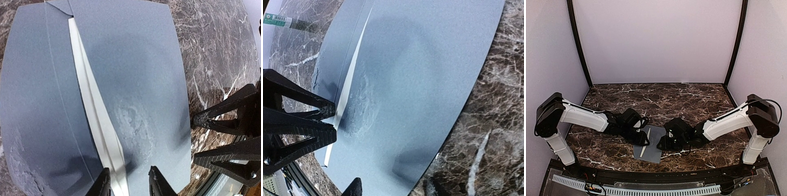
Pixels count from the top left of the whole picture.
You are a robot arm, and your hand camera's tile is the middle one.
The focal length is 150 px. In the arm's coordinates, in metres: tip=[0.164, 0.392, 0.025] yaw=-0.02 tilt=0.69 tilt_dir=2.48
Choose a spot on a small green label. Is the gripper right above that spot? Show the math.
Small green label: at (277, 20)
Where the gripper would land: (404, 176)
Offset right in the picture ≈ -0.276 m
Offset up in the picture ≈ 0.227 m
Picture right, in the arm's axes = (cos(yaw), sin(yaw)) = (cos(-0.02), sin(-0.02)) = (1.000, -0.020)
Picture up, in the arm's axes = (-sin(yaw), cos(yaw)) = (0.020, 1.000)
Move = offset right × picture right + offset up × picture up = -0.276 × (1.000, -0.020) + 0.227 × (0.020, 1.000) = (-0.271, 0.233) m
Target = tip + move = (0.164, 0.392) + (-0.271, 0.233) = (-0.107, 0.625) m
Distance to move = √((-0.271)² + 0.233²) = 0.357 m
Lined up (within 0.02 m)? 0.357 ≥ 0.02, so no
